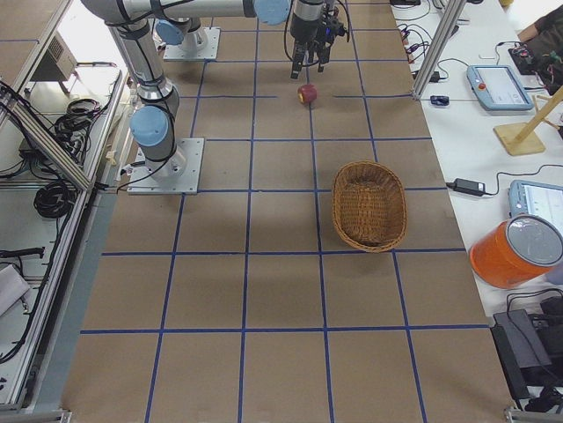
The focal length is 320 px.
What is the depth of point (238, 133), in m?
1.318
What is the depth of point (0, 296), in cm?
160.8
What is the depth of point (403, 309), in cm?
97.3
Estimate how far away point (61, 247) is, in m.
1.779
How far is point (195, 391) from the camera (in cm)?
87.1
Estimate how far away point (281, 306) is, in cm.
98.0
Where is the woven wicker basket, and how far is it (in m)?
(369, 206), 1.126 m
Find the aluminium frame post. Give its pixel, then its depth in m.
(451, 18), 1.101 m
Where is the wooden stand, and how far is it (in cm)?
(522, 138), 136.6 cm
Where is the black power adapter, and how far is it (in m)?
(458, 184), 1.263 m
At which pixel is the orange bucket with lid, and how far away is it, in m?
(522, 250), 0.919 m
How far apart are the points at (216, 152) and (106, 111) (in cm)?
149.6
